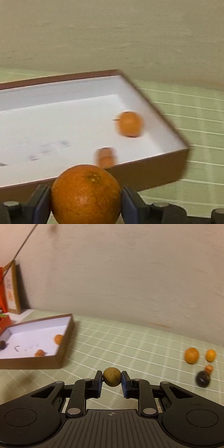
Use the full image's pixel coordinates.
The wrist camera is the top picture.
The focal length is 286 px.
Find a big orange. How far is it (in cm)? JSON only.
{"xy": [86, 200], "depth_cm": 13.0}
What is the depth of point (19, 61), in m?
0.56
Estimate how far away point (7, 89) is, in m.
0.40
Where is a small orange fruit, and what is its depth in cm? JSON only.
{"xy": [130, 123], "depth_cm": 34.9}
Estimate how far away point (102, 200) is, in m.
0.13
